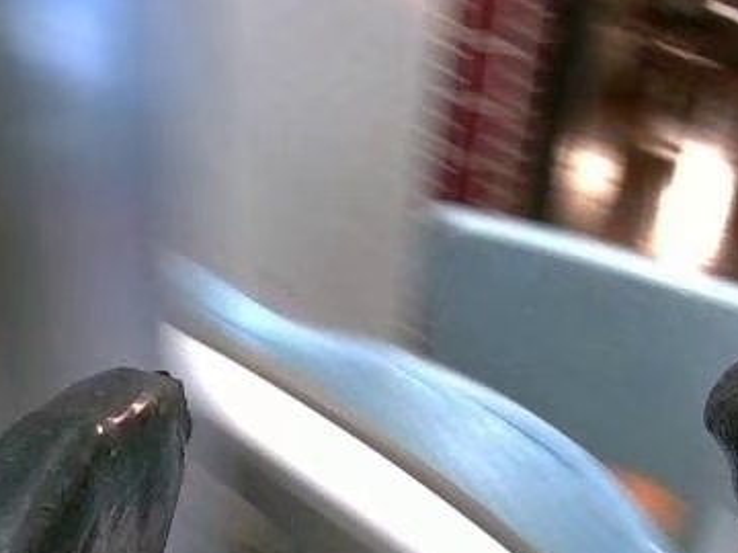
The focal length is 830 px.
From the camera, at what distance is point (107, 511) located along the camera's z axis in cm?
7.5

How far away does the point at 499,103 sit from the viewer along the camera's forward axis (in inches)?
33.90

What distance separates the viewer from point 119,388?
0.285 ft

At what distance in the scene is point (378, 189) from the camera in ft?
2.797

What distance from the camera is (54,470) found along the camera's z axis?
0.070 metres

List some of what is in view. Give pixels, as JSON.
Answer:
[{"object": "light blue chair", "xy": [636, 355]}]

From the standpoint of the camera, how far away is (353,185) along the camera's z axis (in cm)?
85.6

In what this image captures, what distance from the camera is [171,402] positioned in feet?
0.312
